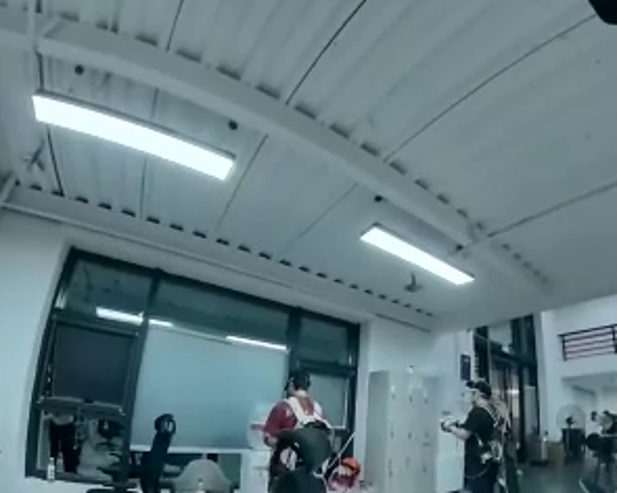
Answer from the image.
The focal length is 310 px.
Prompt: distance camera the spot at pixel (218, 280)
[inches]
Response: 138.2 in

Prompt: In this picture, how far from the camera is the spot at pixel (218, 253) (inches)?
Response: 130.8 in

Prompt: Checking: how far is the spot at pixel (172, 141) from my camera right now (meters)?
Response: 1.728 m

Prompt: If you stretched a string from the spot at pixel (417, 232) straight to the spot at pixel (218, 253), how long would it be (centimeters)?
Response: 196.9 cm

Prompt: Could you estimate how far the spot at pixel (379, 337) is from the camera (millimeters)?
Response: 3939 mm

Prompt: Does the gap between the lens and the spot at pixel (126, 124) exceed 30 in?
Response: yes

